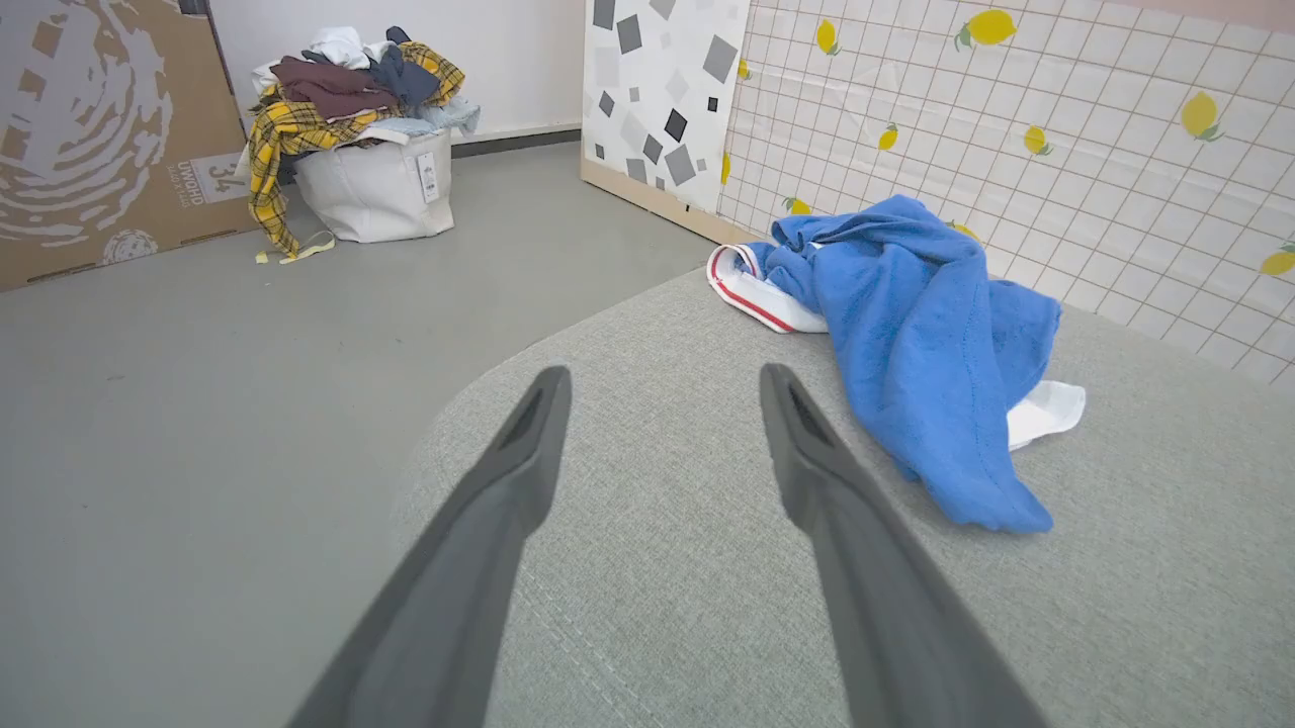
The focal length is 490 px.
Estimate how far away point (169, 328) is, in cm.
93.7
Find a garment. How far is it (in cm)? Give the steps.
Location: (344, 92)
Endpoints: (328, 119), (338, 66)
Apparent span = √((338 − 328)² + (119 − 66)²) = 54 px
Physical span ≈ 10.4 cm
Distance from the camera = focal length × physical span / apparent span = 490 × 10.4 / 54 = 94.4 cm
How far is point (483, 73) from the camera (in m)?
1.667
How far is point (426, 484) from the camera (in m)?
0.272
